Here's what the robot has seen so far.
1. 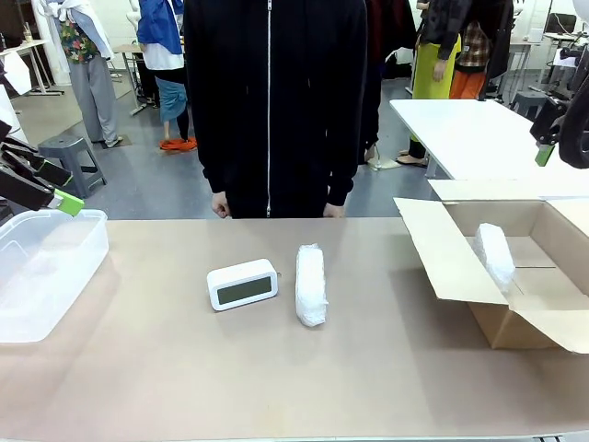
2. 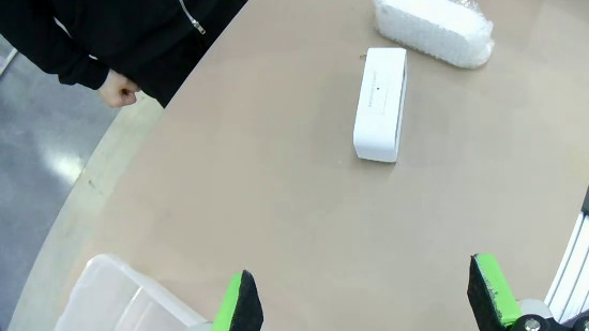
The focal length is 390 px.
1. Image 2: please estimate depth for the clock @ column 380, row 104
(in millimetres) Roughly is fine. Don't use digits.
Four hundred thirty-eight millimetres.
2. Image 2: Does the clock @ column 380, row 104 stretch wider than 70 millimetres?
No.
